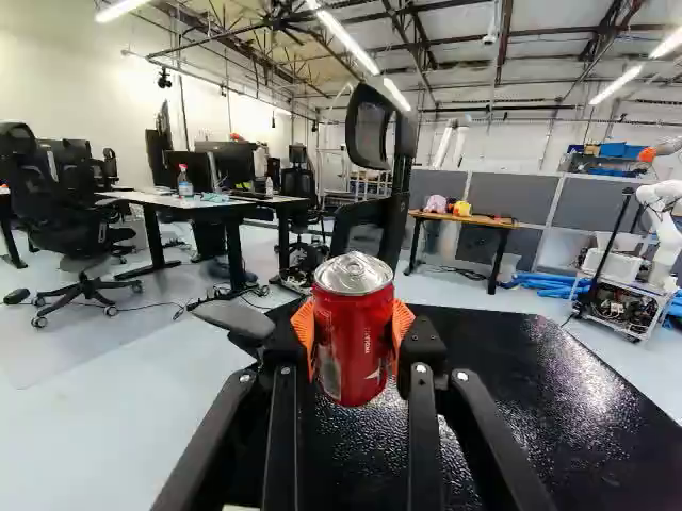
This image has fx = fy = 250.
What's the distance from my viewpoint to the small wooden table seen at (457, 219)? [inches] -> 97.0 in
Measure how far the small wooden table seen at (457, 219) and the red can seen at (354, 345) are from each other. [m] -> 2.570 m
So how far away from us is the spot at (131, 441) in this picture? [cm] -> 97.0 cm
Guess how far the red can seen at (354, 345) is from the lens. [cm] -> 16.4 cm
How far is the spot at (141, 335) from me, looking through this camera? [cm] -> 159.9 cm
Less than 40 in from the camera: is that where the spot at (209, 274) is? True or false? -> false
